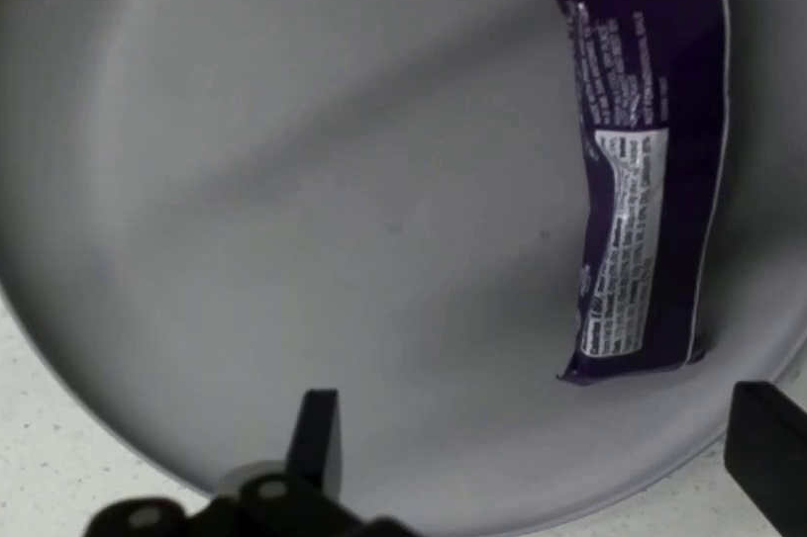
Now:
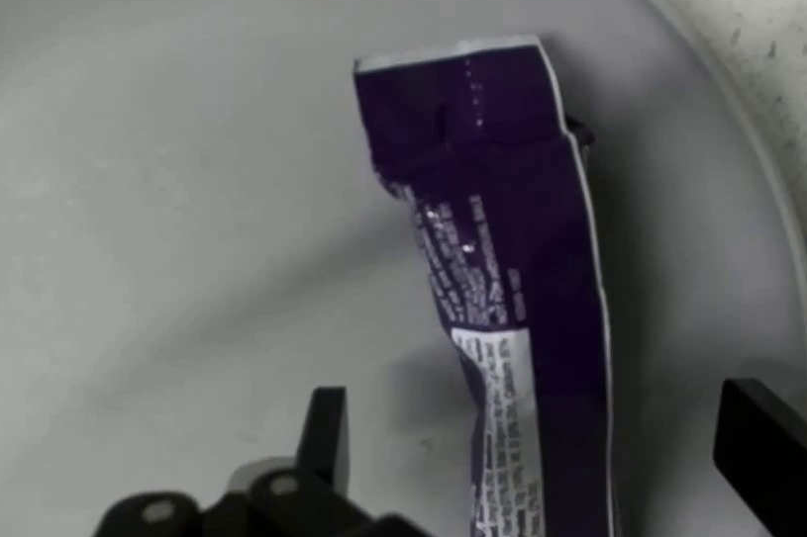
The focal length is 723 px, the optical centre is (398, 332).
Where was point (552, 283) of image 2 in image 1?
[690, 90]
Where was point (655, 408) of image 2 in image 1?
[735, 205]
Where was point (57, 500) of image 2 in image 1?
[225, 283]
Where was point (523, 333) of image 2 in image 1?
[663, 132]
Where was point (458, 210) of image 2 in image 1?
[623, 25]
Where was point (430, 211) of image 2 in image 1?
[599, 25]
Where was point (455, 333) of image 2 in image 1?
[599, 134]
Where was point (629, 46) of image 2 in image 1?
out of view
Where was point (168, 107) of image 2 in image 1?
out of view
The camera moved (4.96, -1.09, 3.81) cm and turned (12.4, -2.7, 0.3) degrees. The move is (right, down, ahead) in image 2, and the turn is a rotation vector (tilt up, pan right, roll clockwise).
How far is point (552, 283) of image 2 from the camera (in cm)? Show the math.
Match in image 1: (690, 90)
Lens distortion: small
With the camera's turn undone = (690, 90) rotated by (-12.4, 2.7, -0.3) degrees = (715, 250)
Shift in x = 715 − 552 = 163 px
Pixels from centre = 715 − 398 = 317 px
Depth = (focal length × move right − pixels from centre × move ahead) ÷ shift = (723 × 4.96 − 317 × 3.81) ÷ 163 = (3586.08 − 1207.77) ÷ 163 = 2378.31 ÷ 163 = 14.6 cm
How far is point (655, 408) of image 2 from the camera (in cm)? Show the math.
Match in image 1: (735, 205)
Lens distortion: small
With the camera's turn undone = (735, 205) rotated by (-12.4, 2.7, -0.3) degrees = (772, 360)
Shift in x = 772 − 655 = 117 px
Pixels from centre = 772 − 398 = 374 px
Depth = (focal length × move right − pixels from centre × move ahead) ÷ shift = (723 × 4.96 − 374 × 3.81) ÷ 117 = (3586.08 − 1424.94) ÷ 117 = 2161.14 ÷ 117 = 18.5 cm
